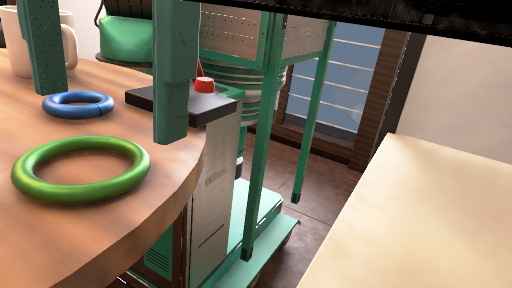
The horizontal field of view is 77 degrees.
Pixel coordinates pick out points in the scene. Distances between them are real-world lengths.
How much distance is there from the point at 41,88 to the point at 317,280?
16.96 inches

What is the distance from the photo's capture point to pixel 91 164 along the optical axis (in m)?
0.277

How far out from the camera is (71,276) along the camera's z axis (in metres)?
0.180

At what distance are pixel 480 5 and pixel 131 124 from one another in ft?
1.415

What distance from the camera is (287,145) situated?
2478mm

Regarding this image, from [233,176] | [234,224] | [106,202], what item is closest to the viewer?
[106,202]

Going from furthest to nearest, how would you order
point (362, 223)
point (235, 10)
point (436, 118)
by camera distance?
point (436, 118)
point (235, 10)
point (362, 223)

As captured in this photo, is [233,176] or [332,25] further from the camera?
[332,25]

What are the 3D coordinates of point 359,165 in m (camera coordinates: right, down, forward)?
(0.704, 0.146, 2.200)

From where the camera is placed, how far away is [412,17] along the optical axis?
2.400 feet

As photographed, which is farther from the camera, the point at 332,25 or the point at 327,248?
the point at 332,25

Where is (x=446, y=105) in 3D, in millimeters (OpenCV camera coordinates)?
(1146, -232, 1945)

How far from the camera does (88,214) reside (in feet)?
0.717

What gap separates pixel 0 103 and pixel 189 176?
25.8cm

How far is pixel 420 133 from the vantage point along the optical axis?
2062 mm

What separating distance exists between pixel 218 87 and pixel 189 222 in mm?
325

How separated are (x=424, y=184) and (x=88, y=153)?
0.793 metres

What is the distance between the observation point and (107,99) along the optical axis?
38.6 centimetres

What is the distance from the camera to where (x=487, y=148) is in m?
1.907

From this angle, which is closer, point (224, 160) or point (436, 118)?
point (224, 160)

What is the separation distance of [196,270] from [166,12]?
788 mm

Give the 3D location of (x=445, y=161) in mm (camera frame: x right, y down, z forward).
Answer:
(576, 53, 983)

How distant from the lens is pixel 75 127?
34.1cm
